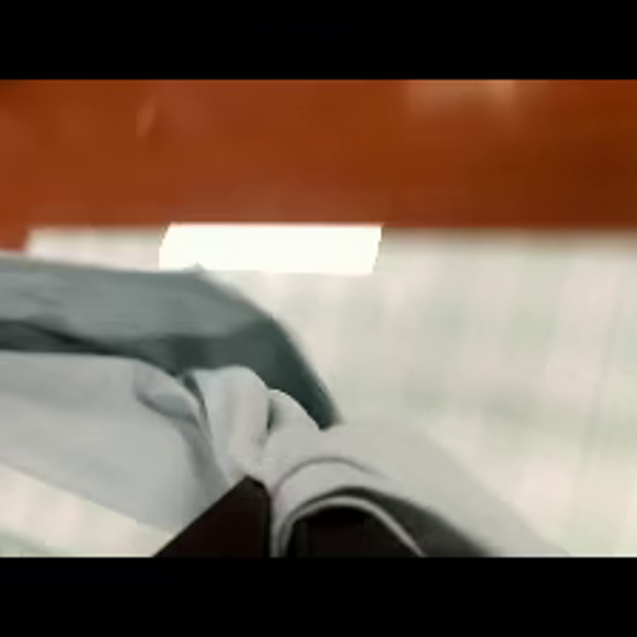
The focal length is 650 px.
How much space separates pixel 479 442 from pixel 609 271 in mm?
176

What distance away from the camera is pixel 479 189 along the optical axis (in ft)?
2.025

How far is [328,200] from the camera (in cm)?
67.1

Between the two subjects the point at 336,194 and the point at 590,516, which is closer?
the point at 590,516

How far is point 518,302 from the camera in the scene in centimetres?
55.8

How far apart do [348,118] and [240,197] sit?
0.140 meters

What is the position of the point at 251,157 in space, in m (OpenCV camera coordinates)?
(-0.027, -0.214, 0.710)

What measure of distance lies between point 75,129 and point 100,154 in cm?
5.7

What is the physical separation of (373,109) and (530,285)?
0.839ft

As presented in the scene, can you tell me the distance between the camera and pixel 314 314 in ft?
2.121

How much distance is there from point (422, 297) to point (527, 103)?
0.698 ft

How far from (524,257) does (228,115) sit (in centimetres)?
36.0

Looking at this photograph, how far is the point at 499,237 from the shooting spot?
590 mm

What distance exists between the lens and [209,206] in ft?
2.329

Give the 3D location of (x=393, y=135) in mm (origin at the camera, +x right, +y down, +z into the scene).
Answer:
(119, -223, 664)

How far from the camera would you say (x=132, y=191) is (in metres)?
0.741

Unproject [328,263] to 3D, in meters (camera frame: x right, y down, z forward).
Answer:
(0.052, -0.092, 0.657)

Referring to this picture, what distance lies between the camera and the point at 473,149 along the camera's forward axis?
630 millimetres

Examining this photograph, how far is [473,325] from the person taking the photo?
0.563 metres
